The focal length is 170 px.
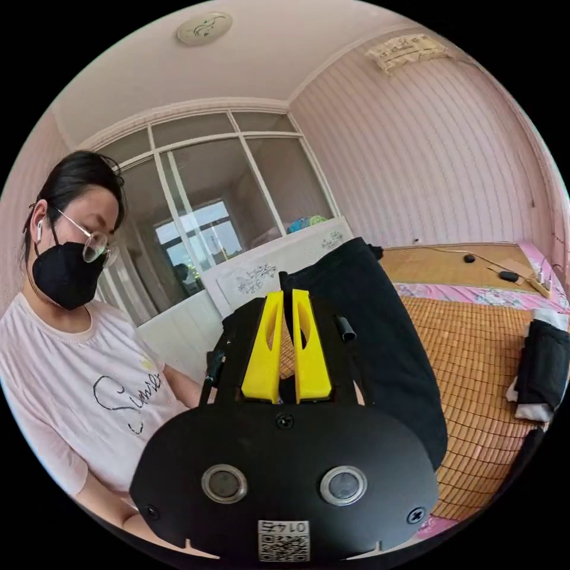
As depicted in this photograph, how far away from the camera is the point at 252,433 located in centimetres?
4.0

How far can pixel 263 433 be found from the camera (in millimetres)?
41

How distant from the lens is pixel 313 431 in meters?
0.041

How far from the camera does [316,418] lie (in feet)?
0.146

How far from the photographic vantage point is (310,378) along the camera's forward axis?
0.063 meters

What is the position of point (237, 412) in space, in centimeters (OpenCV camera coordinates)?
(-1.6, 4.0, 4.6)

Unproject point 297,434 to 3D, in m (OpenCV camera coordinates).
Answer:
(0.004, 0.044, 0.040)

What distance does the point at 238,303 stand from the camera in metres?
1.320

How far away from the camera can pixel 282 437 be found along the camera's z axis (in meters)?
0.039

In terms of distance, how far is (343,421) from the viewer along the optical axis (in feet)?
0.141

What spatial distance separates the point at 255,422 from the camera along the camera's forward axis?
0.143 ft
